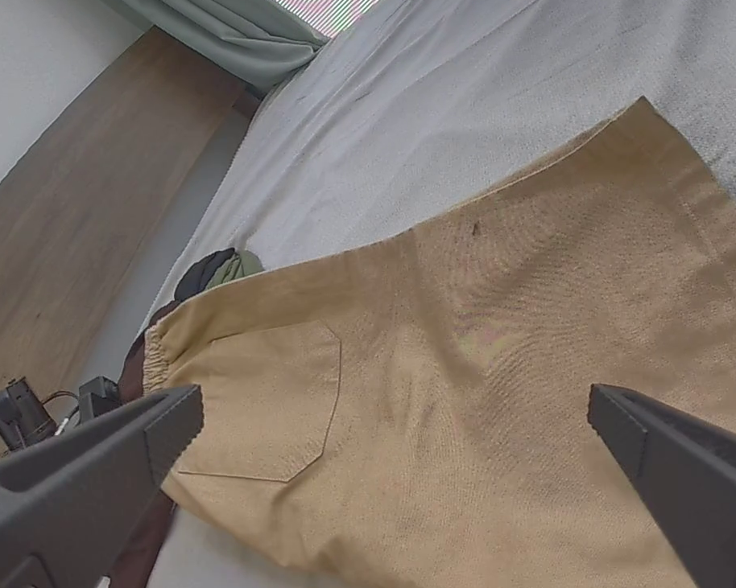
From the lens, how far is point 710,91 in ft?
0.56

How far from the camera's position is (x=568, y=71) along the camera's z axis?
0.902 ft

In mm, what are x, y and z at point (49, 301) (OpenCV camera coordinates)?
(-726, 54, 844)

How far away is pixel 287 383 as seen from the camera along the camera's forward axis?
0.34 meters

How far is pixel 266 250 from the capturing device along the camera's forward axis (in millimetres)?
594

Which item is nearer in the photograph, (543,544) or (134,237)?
(543,544)

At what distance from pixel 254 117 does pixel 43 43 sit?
0.71m

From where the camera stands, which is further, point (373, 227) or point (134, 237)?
point (134, 237)

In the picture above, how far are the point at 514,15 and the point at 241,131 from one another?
1.11 metres

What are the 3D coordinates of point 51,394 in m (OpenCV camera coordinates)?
(-0.684, 0.254, 0.809)

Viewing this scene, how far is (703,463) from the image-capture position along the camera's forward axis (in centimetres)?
5.7

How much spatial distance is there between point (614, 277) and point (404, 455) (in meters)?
0.14

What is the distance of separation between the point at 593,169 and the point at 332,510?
239 millimetres

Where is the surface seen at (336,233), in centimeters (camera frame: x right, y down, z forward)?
(-3.5, -6.5, 45.3)

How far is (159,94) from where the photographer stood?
1.11 metres

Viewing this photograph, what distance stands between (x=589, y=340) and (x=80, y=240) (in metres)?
1.09

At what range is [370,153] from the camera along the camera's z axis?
0.48 m

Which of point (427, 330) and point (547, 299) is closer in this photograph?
point (547, 299)

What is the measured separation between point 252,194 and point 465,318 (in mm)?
652

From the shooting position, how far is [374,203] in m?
0.42

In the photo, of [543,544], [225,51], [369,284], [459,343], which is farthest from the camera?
[225,51]

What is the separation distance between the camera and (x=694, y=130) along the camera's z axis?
17.6cm

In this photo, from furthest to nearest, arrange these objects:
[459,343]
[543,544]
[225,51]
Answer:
[225,51] → [459,343] → [543,544]
